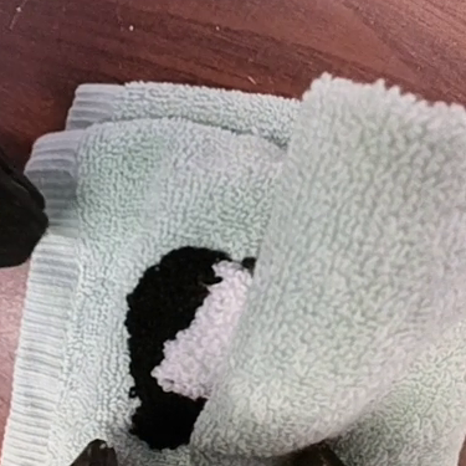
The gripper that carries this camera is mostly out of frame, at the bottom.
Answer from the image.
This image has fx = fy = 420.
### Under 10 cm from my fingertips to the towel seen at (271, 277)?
yep

